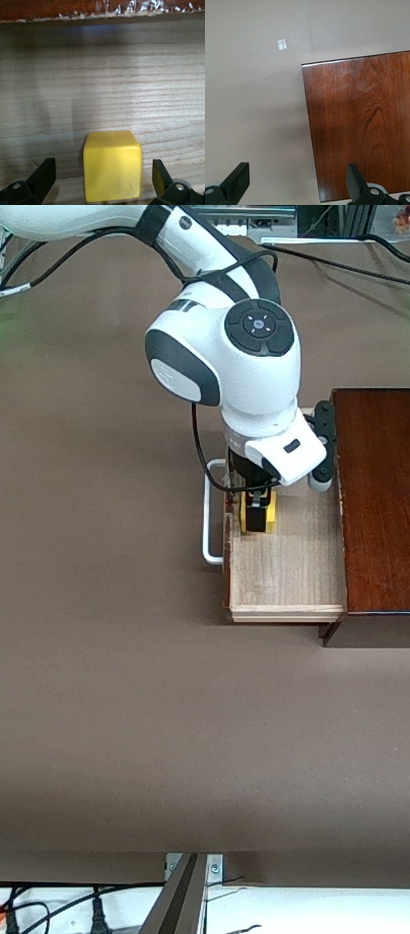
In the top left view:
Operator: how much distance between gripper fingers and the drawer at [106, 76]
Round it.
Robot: It's 0.09 m.
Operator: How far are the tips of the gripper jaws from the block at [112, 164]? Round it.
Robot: Around 0.03 m to the block at [112, 164].
